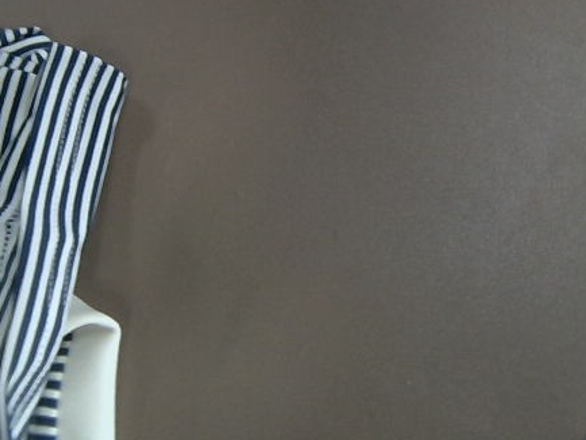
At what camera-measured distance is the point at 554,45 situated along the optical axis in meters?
0.296

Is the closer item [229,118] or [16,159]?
[16,159]

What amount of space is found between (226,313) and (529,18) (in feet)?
0.660

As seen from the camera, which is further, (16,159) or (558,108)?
(558,108)

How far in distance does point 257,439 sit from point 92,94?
0.163 metres

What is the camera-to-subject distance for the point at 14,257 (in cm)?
24.8

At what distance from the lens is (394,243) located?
0.270 m

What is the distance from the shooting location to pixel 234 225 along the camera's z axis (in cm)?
27.3

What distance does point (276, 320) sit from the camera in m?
0.261

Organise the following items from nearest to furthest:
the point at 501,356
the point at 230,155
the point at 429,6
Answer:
1. the point at 501,356
2. the point at 230,155
3. the point at 429,6

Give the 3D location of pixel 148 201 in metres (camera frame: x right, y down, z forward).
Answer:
(-0.064, -0.008, 0.278)

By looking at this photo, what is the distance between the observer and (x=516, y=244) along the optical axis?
269 millimetres

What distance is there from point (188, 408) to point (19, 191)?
0.113m

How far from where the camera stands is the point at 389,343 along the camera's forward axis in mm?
257

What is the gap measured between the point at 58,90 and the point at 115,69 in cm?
2.6

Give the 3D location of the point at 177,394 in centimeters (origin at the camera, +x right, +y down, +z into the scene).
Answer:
(-4.6, 7.0, 25.4)

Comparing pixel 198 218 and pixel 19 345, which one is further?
pixel 198 218

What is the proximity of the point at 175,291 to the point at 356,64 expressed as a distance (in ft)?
0.441

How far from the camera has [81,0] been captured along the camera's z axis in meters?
0.307

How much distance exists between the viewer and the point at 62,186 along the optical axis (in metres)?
0.263

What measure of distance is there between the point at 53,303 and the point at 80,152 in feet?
0.221

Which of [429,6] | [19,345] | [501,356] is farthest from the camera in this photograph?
[429,6]

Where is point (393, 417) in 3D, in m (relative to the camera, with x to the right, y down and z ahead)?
(0.040, 0.078, 0.249)
